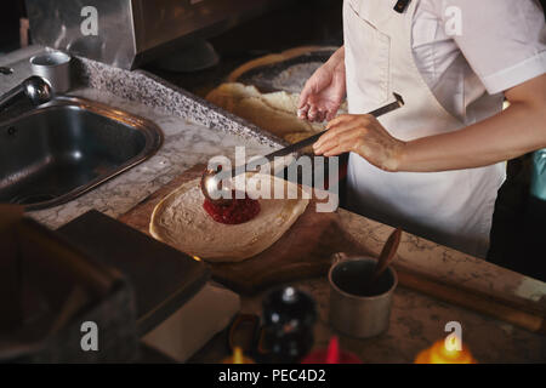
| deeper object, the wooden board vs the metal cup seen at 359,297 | the wooden board |
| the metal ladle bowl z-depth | 5 feet |
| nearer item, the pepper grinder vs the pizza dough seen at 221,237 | the pepper grinder |
